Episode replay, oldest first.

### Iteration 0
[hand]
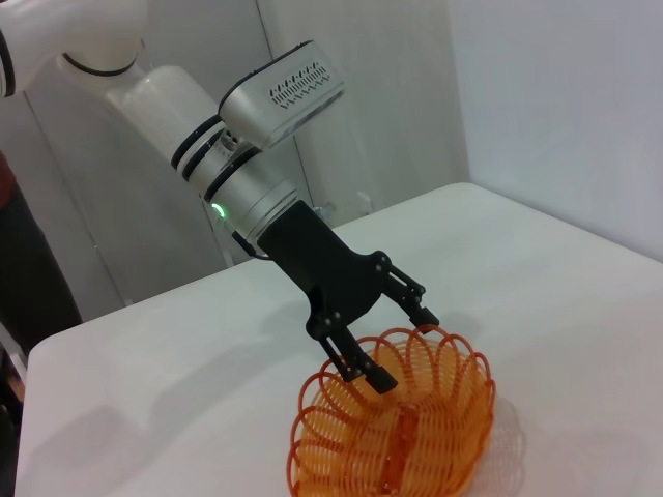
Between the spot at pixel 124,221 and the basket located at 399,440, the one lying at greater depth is the spot at pixel 124,221.

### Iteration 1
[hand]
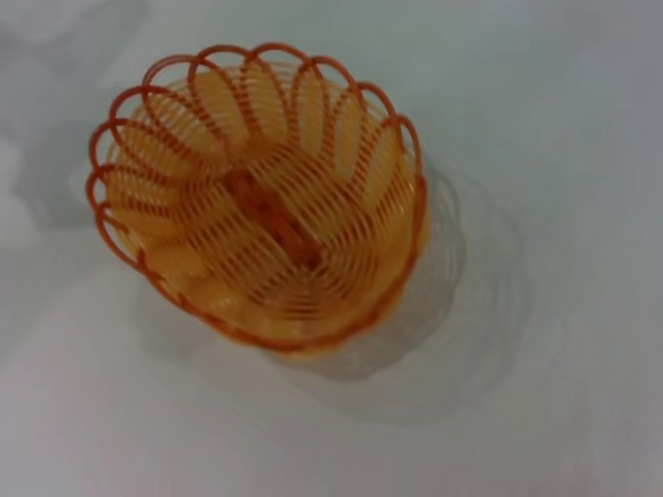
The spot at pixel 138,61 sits 0.4 m from the camera.
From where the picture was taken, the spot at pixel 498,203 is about 0.3 m away.
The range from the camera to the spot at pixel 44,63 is 0.4 m.
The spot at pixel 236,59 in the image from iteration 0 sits 1.7 m from the camera.
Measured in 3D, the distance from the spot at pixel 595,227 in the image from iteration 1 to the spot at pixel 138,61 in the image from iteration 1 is 0.3 m.
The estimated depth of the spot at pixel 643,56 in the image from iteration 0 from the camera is 0.5 m.
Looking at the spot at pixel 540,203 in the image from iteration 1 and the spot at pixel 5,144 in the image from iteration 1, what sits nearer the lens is the spot at pixel 540,203 in the image from iteration 1.
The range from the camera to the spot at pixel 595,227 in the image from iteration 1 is 0.3 m.
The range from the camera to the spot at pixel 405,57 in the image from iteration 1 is 0.4 m.
